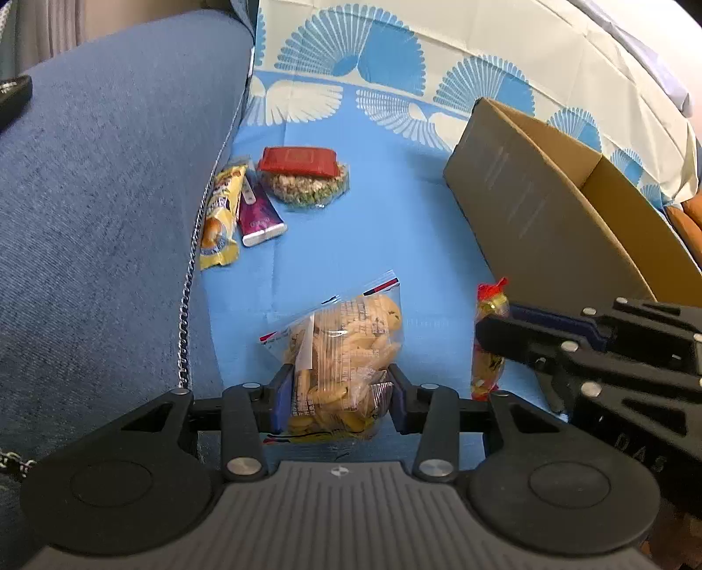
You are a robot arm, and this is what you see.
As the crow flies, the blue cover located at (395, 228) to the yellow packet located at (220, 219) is 0.171 m.
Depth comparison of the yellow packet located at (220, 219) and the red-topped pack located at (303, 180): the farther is the red-topped pack.
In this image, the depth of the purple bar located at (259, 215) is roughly 0.283 m.
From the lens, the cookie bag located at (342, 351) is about 0.144 m away.
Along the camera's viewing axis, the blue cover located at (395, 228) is 0.325 m out.
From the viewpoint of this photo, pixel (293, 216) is 0.304 m away.
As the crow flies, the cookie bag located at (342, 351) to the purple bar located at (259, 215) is 0.185 m.
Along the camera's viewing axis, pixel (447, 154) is 0.479 m out.
